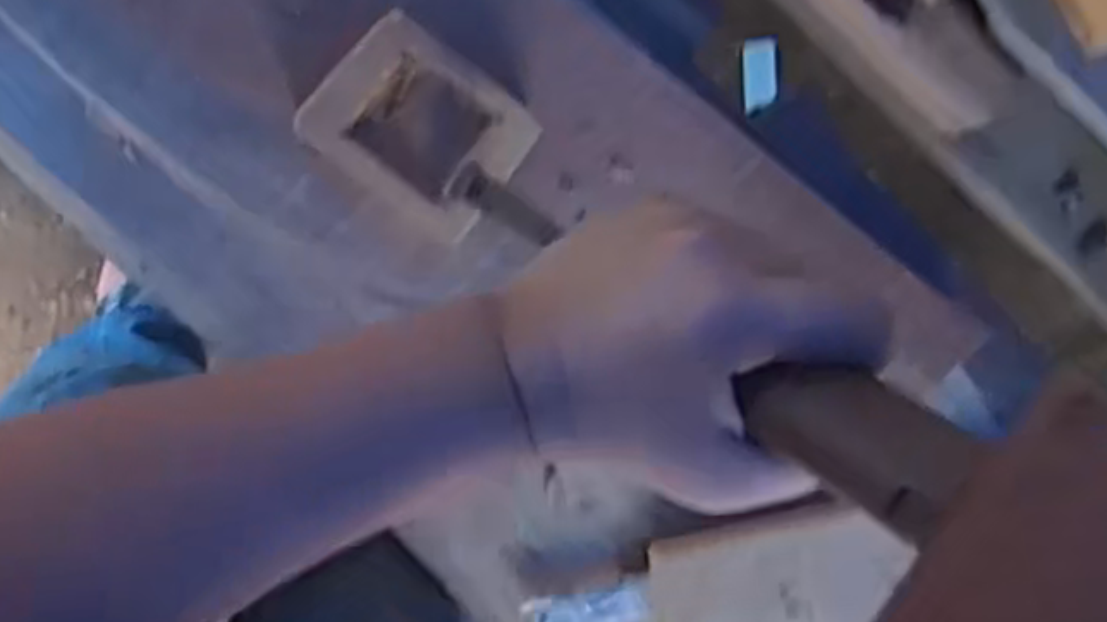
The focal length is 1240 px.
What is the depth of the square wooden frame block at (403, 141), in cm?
51.1
